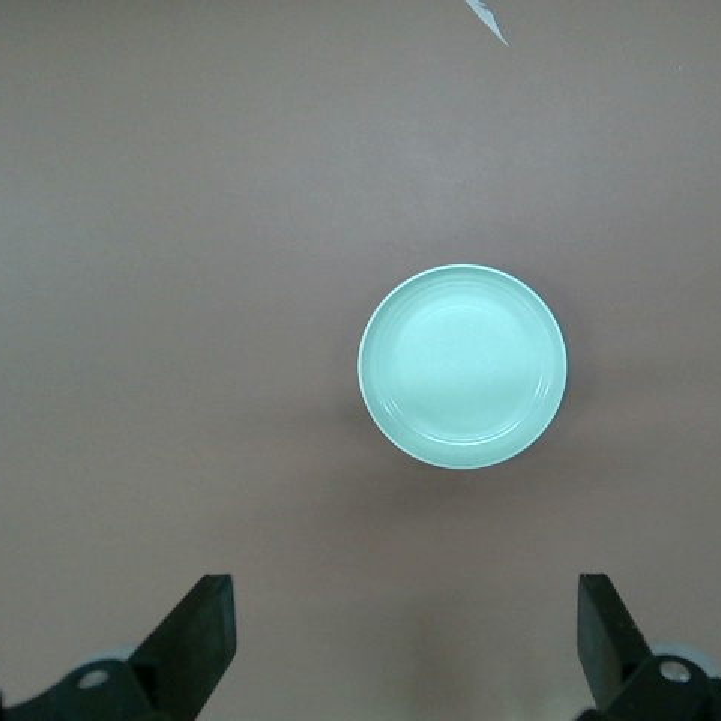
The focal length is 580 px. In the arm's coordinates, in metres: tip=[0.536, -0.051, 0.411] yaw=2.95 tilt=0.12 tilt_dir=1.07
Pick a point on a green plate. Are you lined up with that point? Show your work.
Green plate: at (461, 367)
Going straight down, the gripper lands at: (450, 344)
Gap right in the picture ≈ 0.011 m
Gap up in the picture ≈ -0.023 m
Picture right, in the arm's axes = (cos(yaw), sin(yaw)) = (cos(2.95), sin(2.95)) = (-0.982, 0.190)
Picture up, in the arm's axes = (-sin(yaw), cos(yaw)) = (-0.190, -0.982)
Move = gap right × picture right + gap up × picture up = 0.011 × (-0.982, 0.190) + (-0.023) × (-0.190, -0.982) = (-0.006, 0.025) m
Goal = tip + move = (0.536, -0.051) + (-0.006, 0.025) = (0.530, -0.026) m
Length of the move = √((-0.006)² + 0.025²) = 0.026 m
Lined up (within 0.02 m)? 0.026 ≥ 0.02, so no
